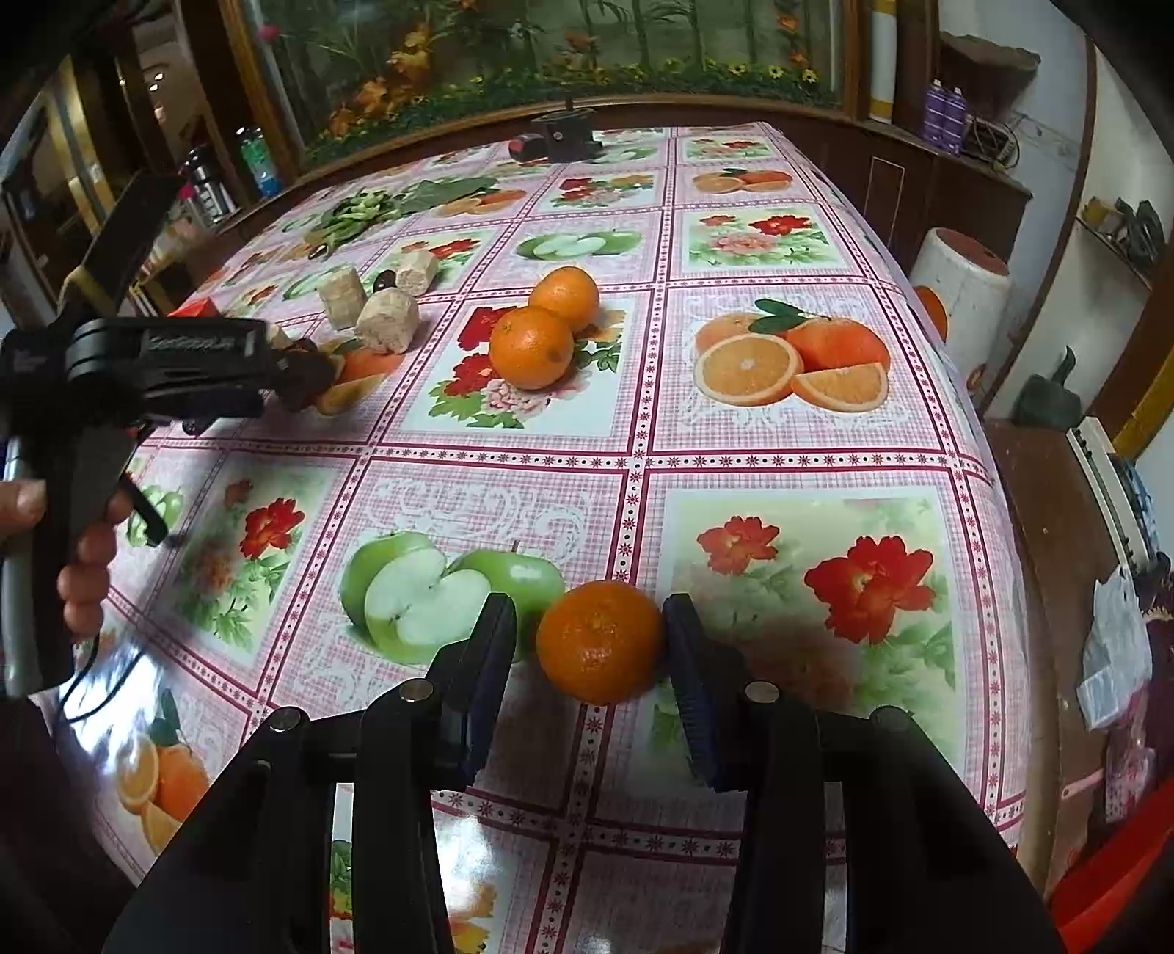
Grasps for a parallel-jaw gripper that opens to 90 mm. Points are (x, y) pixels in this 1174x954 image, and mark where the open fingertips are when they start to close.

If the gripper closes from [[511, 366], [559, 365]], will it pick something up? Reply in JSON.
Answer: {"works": false, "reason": "too_narrow"}

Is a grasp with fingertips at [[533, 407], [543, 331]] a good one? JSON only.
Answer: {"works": true}

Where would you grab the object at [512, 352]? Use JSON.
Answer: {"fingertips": [[471, 368], [605, 364]]}

